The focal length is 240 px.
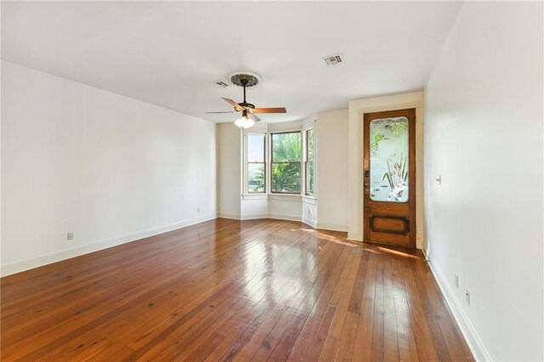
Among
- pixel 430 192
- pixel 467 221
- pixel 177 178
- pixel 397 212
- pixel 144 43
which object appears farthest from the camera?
pixel 177 178

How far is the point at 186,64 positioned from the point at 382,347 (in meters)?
3.66

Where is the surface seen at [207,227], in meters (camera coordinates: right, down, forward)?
(-1.59, 1.15, 5.98)

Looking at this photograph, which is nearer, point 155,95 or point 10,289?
point 10,289

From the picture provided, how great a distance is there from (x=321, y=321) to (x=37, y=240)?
4.01 meters

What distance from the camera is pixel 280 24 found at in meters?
2.30

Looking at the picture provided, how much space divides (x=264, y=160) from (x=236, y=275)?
433 cm

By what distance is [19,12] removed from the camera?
216cm

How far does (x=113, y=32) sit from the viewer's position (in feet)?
8.07

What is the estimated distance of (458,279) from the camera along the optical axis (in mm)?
2221

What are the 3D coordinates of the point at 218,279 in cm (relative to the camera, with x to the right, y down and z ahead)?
(-67, 124, 305)

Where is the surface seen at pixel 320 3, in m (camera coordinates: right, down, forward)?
(0.40, -1.48, 2.02)

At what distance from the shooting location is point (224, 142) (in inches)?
277

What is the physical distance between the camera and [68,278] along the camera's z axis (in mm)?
3088

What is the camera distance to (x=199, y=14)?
2.16 meters

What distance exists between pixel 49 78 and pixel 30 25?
1490 mm

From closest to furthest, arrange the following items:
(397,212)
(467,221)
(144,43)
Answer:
(467,221) → (144,43) → (397,212)

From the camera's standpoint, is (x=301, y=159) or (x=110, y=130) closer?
(x=110, y=130)

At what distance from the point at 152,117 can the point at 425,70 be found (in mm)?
5025

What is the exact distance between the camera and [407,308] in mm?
2385

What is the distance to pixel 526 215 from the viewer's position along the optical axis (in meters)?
1.18

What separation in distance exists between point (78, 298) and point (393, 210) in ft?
15.5
